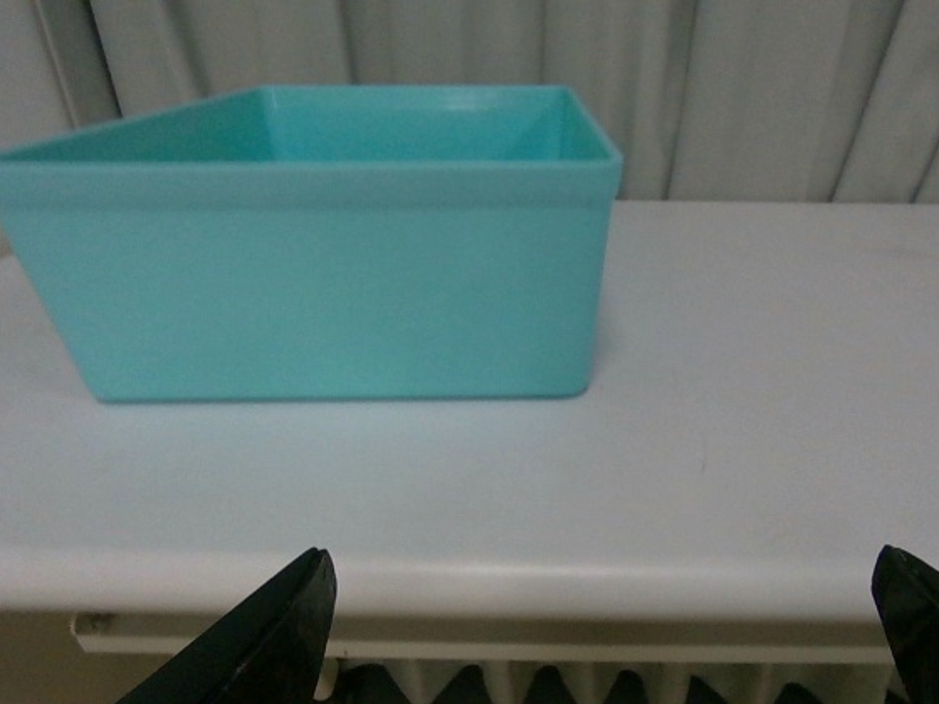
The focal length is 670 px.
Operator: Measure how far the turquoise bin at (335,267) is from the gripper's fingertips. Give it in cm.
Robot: 22.7 centimetres.
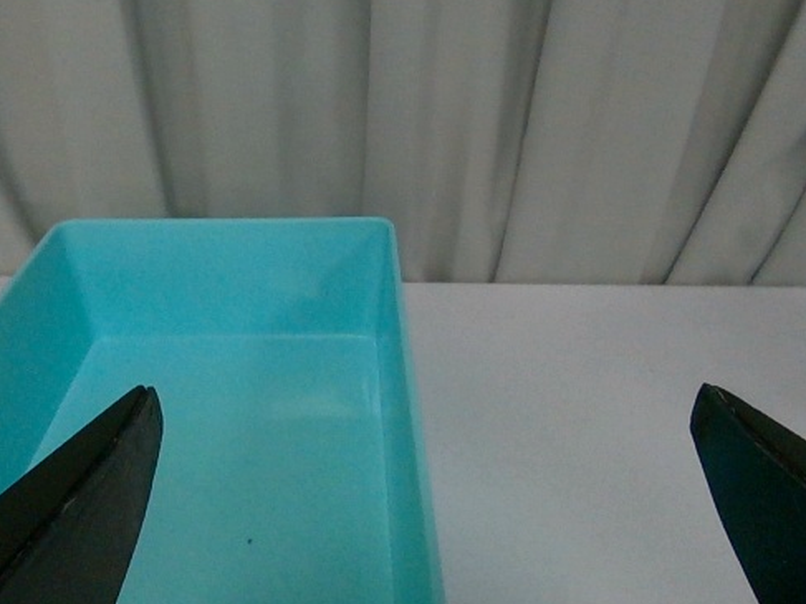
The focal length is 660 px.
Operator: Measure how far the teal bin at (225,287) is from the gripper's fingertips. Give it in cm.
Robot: 40.4 centimetres.
